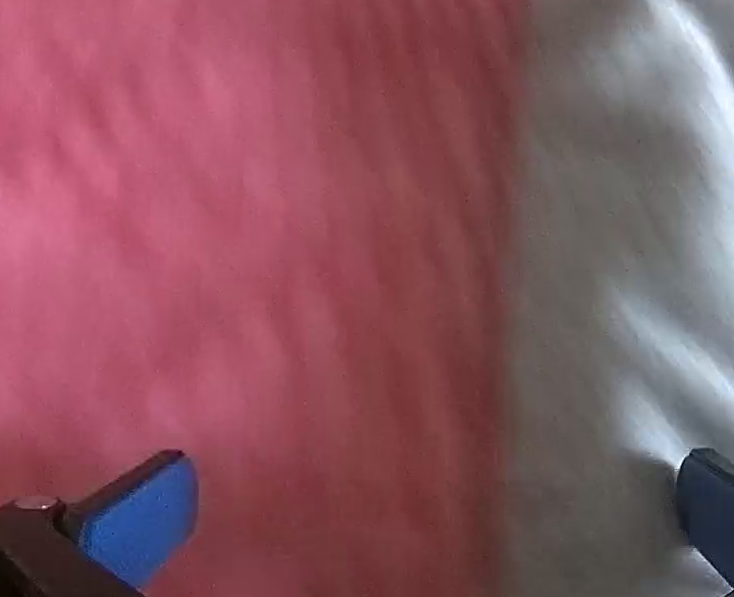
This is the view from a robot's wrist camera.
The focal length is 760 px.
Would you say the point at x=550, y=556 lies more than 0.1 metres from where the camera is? Yes.
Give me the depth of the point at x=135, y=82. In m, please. 0.243 metres.
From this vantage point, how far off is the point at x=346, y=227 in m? 0.224 metres.
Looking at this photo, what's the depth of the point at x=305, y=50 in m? 0.259 metres.
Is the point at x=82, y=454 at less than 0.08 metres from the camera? No.
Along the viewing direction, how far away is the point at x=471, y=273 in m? 0.221 metres.
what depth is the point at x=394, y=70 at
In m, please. 0.263 metres.
